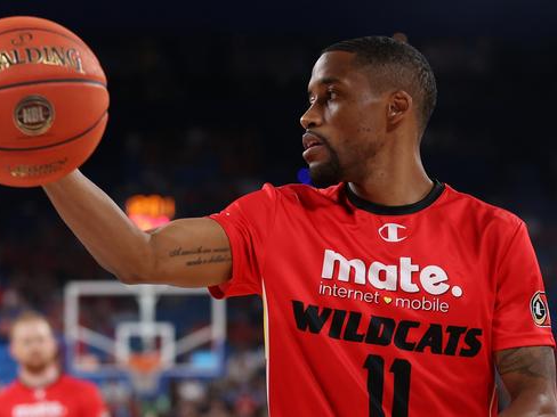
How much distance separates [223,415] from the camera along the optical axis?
73.1ft

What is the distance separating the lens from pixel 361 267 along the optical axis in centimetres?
496

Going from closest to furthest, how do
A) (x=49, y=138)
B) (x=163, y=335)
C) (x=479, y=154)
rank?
1. (x=49, y=138)
2. (x=163, y=335)
3. (x=479, y=154)

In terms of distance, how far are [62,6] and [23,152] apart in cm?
2612

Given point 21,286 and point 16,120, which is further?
point 21,286

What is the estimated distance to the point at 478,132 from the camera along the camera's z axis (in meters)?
41.0

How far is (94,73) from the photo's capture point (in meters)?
4.54

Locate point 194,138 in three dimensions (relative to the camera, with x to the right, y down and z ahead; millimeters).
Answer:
(-1934, -1618, 42618)

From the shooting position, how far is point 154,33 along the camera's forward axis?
1376 inches

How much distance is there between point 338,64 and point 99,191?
92 centimetres

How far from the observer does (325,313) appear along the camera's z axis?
16.0ft

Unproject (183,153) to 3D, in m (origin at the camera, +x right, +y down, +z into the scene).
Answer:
(-2.17, -1.26, 42.12)

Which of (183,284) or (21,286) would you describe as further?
(21,286)

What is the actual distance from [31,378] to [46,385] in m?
0.11

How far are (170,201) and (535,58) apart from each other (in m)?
8.45

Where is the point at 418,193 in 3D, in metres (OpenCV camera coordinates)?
(0.40, -0.04, 5.34)

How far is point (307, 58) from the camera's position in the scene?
4163 centimetres

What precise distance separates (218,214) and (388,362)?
0.62m

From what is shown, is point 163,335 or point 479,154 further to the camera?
point 479,154

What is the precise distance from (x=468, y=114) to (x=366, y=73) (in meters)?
34.8

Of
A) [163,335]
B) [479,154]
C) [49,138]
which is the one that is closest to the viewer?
[49,138]

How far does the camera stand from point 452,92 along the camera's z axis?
131 feet

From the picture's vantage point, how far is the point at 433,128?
135ft
